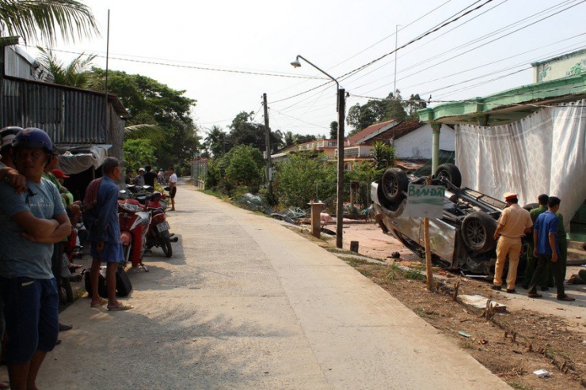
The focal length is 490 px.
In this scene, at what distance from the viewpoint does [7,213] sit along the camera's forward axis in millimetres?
3188

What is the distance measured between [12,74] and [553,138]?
13.3 metres

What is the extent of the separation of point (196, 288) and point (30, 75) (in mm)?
10142

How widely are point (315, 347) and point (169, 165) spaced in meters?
59.0

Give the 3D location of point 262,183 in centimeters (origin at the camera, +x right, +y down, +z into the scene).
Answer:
(-216, -79, 3462)

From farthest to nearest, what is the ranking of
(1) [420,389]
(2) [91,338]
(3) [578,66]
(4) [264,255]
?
(3) [578,66]
(4) [264,255]
(2) [91,338]
(1) [420,389]

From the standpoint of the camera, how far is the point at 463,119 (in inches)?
678

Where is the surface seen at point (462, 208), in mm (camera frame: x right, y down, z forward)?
(3813, 302, 10953)

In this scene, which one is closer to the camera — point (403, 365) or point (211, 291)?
point (403, 365)

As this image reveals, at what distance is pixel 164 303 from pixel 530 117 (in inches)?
442

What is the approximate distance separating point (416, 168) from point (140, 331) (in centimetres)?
2819

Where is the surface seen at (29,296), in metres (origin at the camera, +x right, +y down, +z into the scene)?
(-1.73, 0.67, 3.20)

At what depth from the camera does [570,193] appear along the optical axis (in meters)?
11.6

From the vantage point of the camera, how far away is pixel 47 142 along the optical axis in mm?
3475

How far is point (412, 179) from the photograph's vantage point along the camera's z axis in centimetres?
1205

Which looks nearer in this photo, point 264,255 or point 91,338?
point 91,338

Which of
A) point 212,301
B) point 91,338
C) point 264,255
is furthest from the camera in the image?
point 264,255

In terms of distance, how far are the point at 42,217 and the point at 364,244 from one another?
43.0ft

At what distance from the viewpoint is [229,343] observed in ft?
15.7

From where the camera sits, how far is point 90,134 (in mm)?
12195

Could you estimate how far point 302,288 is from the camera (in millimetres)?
7191

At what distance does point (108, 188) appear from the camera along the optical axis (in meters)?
5.66
